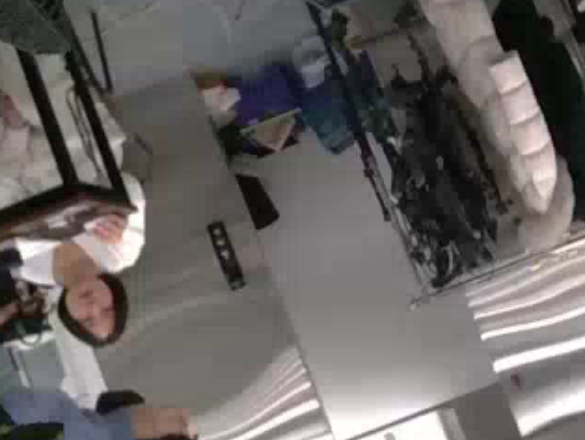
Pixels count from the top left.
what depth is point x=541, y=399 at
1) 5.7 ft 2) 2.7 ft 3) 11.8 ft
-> 3)
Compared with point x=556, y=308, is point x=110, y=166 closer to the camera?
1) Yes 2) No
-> 1)
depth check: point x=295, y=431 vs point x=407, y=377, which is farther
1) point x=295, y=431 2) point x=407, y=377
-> 2)
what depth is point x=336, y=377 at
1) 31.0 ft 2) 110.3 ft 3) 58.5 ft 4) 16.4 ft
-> 4)
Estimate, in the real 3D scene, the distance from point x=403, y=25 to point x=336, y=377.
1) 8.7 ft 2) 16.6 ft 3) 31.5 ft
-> 1)
